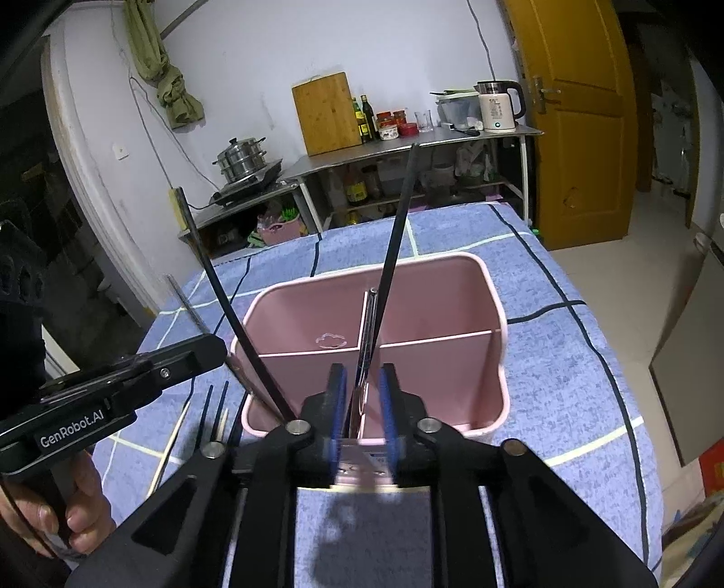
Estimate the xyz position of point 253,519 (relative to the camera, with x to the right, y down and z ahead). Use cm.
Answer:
(-2.3, 4.7, 4.4)

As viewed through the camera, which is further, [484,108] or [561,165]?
[561,165]

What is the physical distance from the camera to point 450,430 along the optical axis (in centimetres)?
7.6

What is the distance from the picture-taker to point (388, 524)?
0.533ft

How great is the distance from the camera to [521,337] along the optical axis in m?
0.248

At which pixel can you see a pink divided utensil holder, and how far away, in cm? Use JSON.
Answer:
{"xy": [493, 326], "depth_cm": 12.4}

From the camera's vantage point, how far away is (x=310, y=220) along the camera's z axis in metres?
1.236

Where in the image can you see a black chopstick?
(396, 226)

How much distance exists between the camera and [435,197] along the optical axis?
4.243ft

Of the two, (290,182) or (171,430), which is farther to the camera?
(290,182)

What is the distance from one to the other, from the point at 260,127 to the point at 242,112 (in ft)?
0.540

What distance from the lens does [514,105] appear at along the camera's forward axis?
80.5 centimetres

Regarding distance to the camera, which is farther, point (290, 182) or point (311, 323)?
point (290, 182)

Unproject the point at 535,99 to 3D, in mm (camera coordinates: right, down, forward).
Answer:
(792, -922, 798)

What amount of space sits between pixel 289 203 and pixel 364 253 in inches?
36.40

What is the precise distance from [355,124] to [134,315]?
2108 mm

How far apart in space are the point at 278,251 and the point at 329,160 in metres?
0.802

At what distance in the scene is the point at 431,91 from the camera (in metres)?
1.129

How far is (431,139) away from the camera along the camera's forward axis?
102.8 centimetres

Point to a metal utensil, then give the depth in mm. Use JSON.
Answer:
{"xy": [368, 335], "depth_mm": 139}
